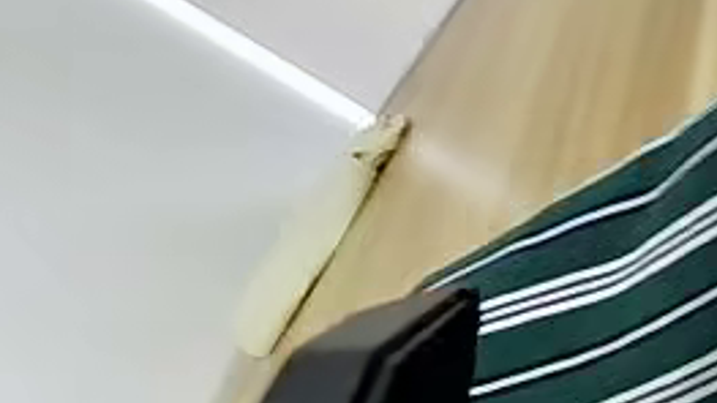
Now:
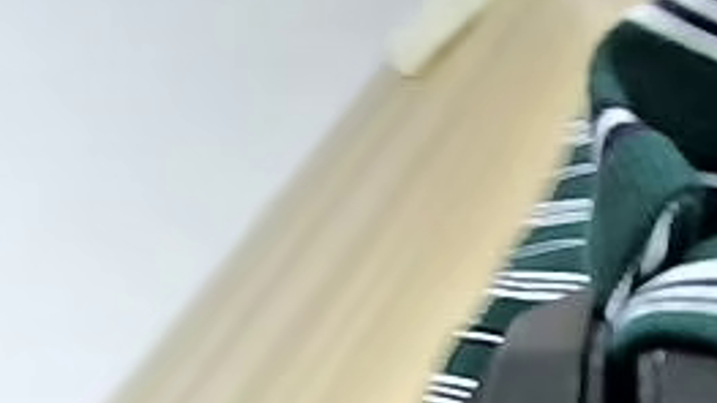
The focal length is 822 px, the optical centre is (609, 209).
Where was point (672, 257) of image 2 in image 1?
moved
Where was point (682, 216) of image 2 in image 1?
moved
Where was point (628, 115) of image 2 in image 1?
moved
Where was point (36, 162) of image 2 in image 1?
out of view
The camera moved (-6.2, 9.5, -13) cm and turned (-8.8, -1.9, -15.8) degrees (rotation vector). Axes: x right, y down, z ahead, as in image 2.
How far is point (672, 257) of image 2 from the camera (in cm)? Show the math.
In image 1: it moved, so can't triangulate
Depth ~ 7.6 cm
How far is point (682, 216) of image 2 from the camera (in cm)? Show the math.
In image 1: it moved, so can't triangulate
Depth ~ 7.8 cm
